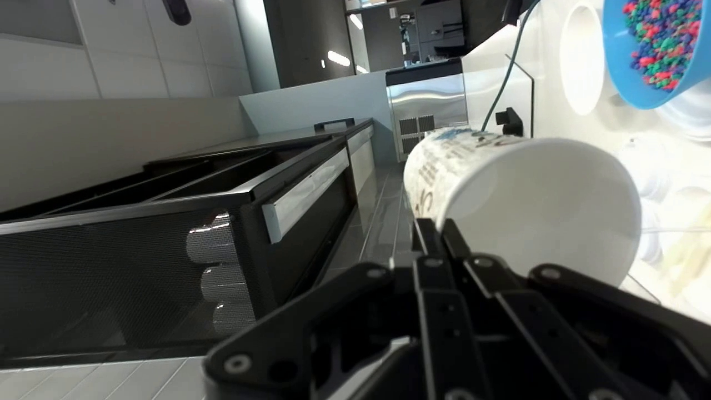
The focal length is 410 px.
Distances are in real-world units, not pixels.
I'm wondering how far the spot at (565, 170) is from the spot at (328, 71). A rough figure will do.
Straight line: 506 cm.
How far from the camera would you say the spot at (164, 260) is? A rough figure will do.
Estimated at 83 cm.
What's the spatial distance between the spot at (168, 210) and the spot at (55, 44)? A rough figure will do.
Looks like 163 cm.
